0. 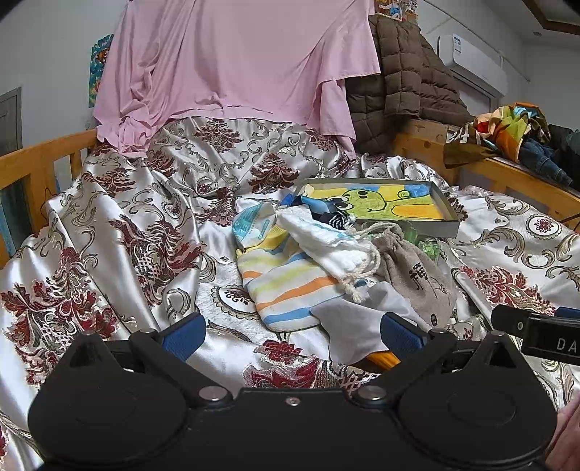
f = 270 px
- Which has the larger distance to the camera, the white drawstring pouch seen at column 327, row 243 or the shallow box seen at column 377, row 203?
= shallow box
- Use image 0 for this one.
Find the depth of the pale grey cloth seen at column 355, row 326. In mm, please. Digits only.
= 222
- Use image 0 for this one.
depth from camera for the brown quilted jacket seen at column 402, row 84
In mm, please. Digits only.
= 773
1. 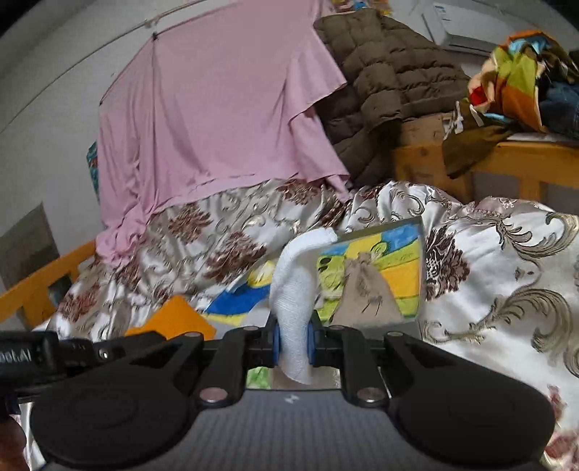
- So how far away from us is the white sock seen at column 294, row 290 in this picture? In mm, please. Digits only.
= 116
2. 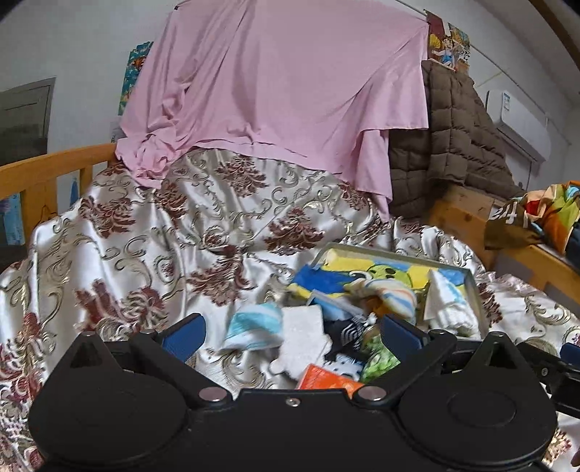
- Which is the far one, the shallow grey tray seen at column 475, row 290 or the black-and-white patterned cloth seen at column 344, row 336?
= shallow grey tray
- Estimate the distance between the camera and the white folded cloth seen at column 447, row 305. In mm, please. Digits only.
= 363
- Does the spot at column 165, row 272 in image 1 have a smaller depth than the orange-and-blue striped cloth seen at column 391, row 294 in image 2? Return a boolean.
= False
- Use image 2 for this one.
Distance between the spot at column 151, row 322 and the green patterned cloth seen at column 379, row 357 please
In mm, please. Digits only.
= 287
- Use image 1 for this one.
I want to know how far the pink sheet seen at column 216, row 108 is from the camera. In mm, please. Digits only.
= 1006
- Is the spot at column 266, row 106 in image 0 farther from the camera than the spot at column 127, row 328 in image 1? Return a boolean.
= True
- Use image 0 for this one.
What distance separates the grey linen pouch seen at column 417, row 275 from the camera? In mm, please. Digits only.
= 279
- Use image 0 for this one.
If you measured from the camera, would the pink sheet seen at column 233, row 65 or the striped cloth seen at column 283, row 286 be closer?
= striped cloth
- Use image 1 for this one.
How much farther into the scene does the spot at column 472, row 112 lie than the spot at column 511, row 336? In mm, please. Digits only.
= 156
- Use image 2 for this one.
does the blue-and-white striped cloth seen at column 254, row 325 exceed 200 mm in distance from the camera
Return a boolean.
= True
